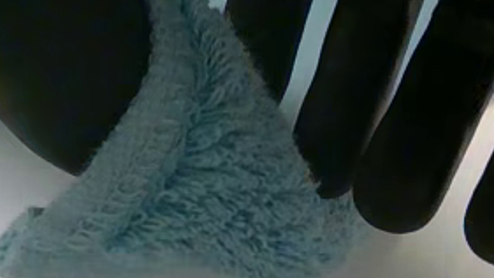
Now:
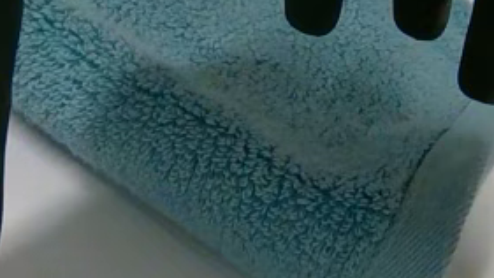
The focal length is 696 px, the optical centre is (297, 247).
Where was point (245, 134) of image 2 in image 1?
moved
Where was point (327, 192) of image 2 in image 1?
moved
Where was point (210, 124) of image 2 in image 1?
moved
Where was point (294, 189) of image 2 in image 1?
moved
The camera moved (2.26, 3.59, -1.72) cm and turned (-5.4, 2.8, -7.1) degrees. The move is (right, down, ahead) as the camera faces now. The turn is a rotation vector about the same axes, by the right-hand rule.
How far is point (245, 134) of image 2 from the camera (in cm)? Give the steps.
In image 1: it moved, so can't triangulate
Depth by eye ≈ 15.7 cm
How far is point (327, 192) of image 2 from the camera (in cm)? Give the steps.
In image 1: it moved, so can't triangulate
Depth by eye ≈ 15.1 cm
